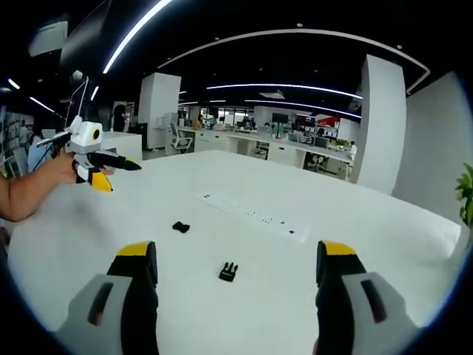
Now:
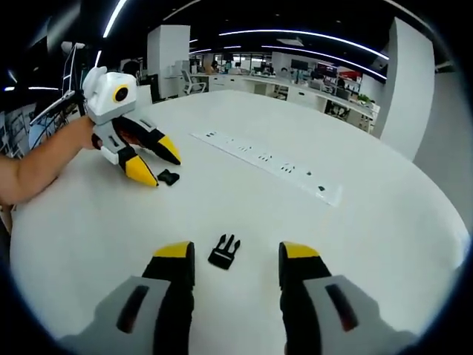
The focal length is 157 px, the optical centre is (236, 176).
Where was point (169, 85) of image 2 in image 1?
[157, 136]
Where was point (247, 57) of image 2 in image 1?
[231, 111]
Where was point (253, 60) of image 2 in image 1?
[236, 114]
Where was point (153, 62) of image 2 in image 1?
[144, 110]
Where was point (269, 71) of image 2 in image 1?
[251, 126]
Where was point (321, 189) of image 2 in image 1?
[292, 232]
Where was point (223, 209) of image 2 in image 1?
[224, 248]
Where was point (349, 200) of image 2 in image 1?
[314, 237]
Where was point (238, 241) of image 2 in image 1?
[236, 266]
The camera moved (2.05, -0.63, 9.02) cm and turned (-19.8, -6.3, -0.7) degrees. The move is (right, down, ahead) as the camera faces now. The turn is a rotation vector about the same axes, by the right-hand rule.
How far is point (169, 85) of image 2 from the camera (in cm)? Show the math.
Same point in image 1: (157, 136)
Lens distortion: too large to triangulate
Estimated depth: about 364.7 cm
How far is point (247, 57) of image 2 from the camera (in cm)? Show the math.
Same point in image 1: (231, 111)
Lens distortion: too large to triangulate
Estimated depth: about 411.9 cm
